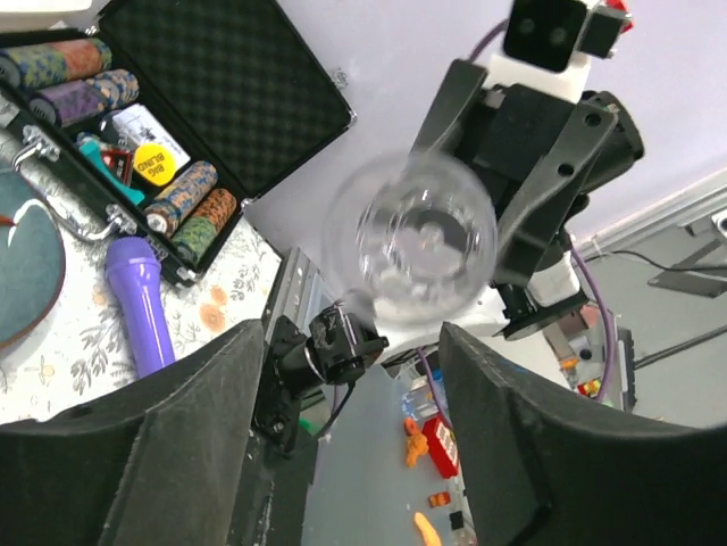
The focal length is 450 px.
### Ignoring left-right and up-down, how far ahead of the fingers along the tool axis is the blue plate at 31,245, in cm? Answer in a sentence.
The gripper's remaining advance to be level with the blue plate at 31,245 is 16.9 cm.

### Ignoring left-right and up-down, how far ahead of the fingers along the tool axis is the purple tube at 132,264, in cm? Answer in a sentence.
The gripper's remaining advance to be level with the purple tube at 132,264 is 19.1 cm.

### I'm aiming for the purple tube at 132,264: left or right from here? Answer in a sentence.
From the hand's current position, the purple tube at 132,264 is to the left.

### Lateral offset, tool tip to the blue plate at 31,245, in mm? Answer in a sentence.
The left-right offset of the blue plate at 31,245 with respect to the end effector is 266 mm to the left.

